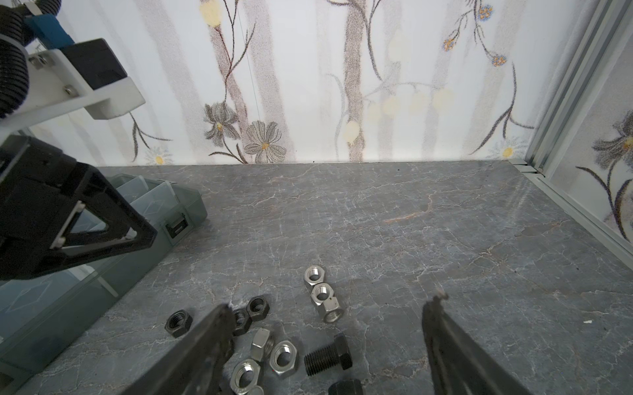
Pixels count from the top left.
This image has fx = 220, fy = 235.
The point at (391, 206) sits 0.372 m from the camera.
The z-distance from the camera to the point at (535, 93) is 0.433 m.
The distance of the point at (401, 97) from the point at (535, 93) is about 0.257 m.
The camera is separated from the point at (409, 320) by 0.231 m.
Comparing the point at (320, 235) and the point at (276, 378), the more distant object is the point at (320, 235).
The real-world distance between the point at (391, 206) and the point at (540, 233) is approximately 0.198 m.
